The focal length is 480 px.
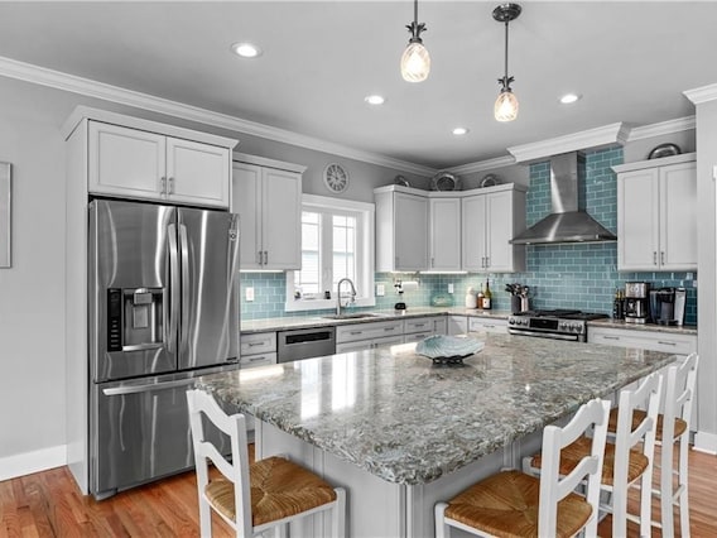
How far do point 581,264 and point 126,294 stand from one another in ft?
13.8

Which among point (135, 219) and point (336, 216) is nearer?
point (135, 219)

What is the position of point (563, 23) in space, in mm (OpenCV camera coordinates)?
(1108, -1324, 2548)

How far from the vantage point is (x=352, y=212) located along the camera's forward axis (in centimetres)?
531

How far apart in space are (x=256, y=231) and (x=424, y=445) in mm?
3054

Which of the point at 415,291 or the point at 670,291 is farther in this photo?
the point at 415,291

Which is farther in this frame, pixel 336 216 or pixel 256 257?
pixel 336 216

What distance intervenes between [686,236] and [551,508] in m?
3.47

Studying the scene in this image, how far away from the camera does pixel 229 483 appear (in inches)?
66.3

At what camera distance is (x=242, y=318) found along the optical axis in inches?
168

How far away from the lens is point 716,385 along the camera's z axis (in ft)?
11.1

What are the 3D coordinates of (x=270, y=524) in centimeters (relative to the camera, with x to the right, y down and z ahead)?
(-27, 79, 148)

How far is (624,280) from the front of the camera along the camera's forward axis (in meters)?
4.54

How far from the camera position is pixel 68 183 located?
10.8 feet

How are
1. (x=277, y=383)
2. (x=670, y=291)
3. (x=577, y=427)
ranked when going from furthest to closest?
(x=670, y=291) → (x=277, y=383) → (x=577, y=427)

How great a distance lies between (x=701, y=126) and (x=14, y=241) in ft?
15.9

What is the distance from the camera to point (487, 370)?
214cm

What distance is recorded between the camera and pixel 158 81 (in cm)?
336

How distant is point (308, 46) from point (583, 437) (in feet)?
8.44

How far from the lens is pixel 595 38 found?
2708 millimetres

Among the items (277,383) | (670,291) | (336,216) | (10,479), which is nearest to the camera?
(277,383)

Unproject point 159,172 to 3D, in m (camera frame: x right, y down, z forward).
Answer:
(-1.29, -0.63, 3.16)

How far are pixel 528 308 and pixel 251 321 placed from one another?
9.81 feet
